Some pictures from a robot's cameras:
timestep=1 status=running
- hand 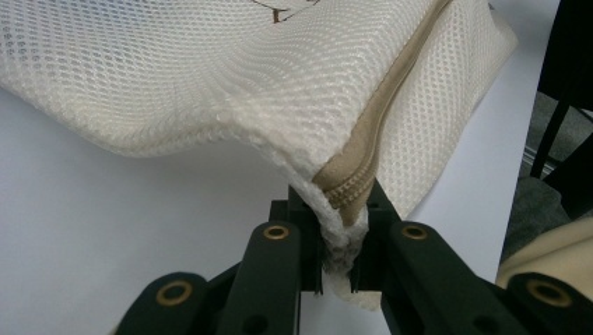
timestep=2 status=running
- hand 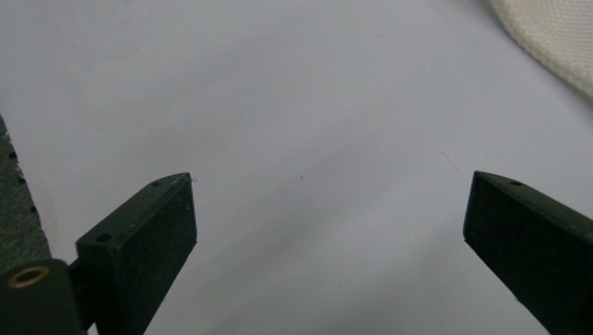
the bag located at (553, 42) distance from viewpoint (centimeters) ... 18.5
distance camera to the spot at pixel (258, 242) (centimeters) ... 15.9
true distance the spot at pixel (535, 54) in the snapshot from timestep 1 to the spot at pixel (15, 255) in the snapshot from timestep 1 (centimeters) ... 41.9
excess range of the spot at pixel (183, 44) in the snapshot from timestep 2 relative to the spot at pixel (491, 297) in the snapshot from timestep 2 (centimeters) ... 5.3
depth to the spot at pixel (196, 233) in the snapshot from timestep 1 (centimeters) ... 15.0
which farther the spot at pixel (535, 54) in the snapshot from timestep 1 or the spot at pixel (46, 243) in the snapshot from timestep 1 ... spot at pixel (535, 54) in the snapshot from timestep 1
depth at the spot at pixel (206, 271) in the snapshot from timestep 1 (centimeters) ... 14.0
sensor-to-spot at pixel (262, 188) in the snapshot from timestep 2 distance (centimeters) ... 16.8
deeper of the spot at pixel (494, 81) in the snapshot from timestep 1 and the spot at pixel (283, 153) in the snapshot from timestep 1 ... spot at pixel (494, 81) in the snapshot from timestep 1
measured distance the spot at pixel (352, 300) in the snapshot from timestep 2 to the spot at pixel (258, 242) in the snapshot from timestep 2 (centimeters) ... 5.6
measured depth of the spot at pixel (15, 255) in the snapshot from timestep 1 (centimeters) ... 13.3
